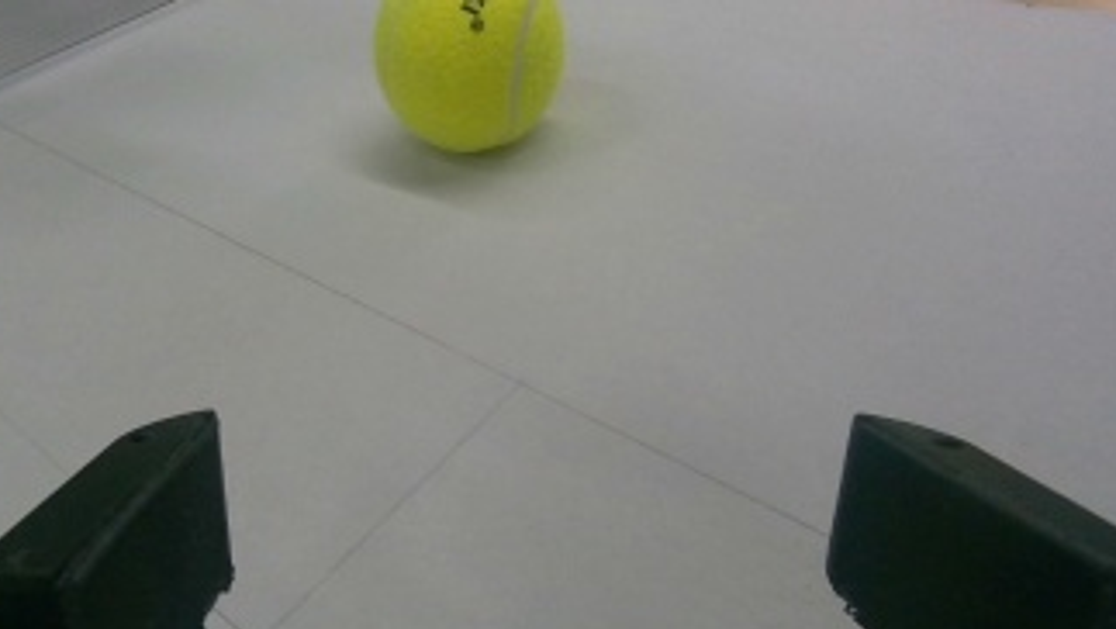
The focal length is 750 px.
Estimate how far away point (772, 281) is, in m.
0.218
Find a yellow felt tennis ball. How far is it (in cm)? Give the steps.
Position in the image: (468, 53)
Edges: (381, 76), (558, 76)
Apparent size = 558 - 381 = 177 px
Actual size: about 5.9 cm
Depth = focal length * actual size / apparent size = 750 * 5.9 / 177 = 25.0 cm
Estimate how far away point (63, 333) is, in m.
0.236
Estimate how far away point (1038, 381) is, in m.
0.185
